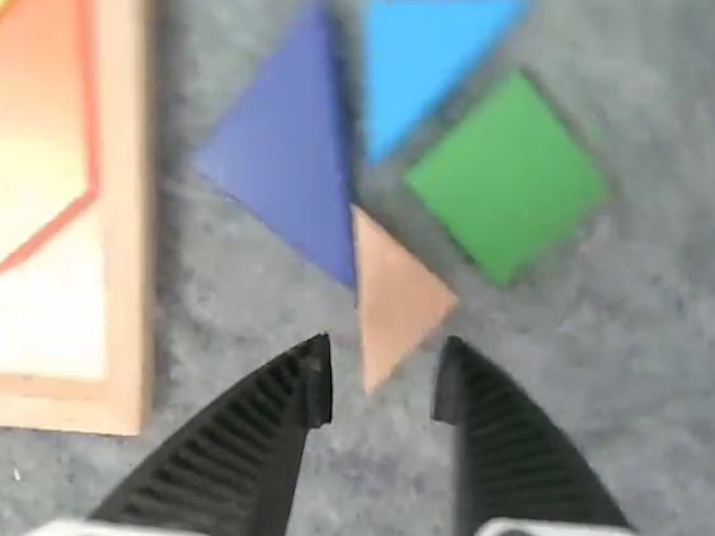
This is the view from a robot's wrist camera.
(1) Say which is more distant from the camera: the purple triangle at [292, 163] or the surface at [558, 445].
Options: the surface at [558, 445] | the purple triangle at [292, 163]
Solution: the purple triangle at [292, 163]
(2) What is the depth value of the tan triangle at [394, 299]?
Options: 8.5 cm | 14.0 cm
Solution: 14.0 cm
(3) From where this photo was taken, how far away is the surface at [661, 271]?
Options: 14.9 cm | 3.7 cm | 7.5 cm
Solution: 14.9 cm
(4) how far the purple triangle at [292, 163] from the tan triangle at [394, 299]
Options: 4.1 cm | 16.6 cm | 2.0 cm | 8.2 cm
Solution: 4.1 cm
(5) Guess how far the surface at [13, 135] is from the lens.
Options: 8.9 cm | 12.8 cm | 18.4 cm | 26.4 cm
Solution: 12.8 cm
